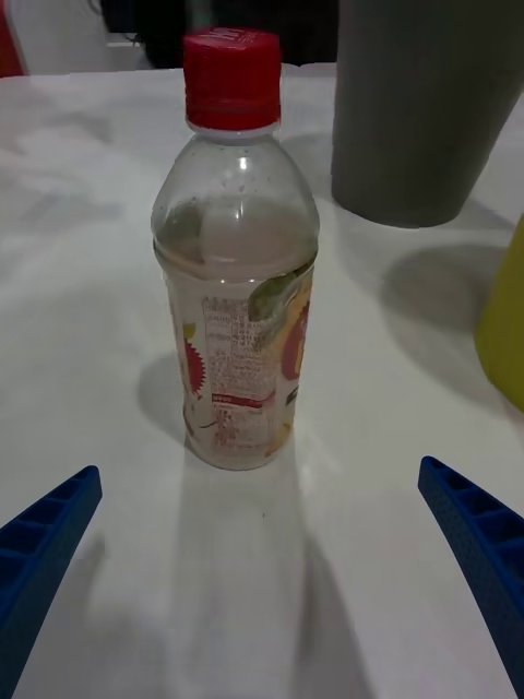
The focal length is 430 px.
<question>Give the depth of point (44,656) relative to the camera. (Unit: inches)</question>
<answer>Roughly 7.4 in.</answer>
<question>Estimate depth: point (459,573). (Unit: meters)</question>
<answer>About 0.217 m from the camera.</answer>
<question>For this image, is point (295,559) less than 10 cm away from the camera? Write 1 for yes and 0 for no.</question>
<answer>0</answer>
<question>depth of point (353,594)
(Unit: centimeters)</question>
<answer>Roughly 21.1 cm from the viewpoint.</answer>
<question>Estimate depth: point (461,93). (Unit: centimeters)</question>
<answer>That's 35.4 cm.</answer>
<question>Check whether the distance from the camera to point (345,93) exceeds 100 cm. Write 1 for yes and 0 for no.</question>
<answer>0</answer>
